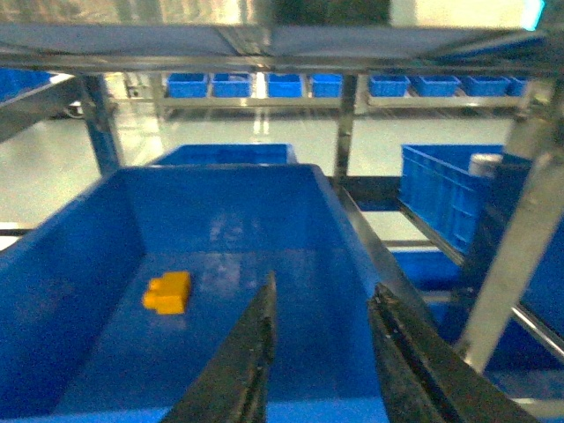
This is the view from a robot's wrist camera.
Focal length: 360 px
Question: Hey, how wide's the yellow block?
a: 118 mm b: 63 mm
Answer: b: 63 mm

Question: How far into the scene is the yellow block, counting from the camera?
a: 512 mm b: 267 mm c: 73 mm d: 140 mm
Answer: a: 512 mm

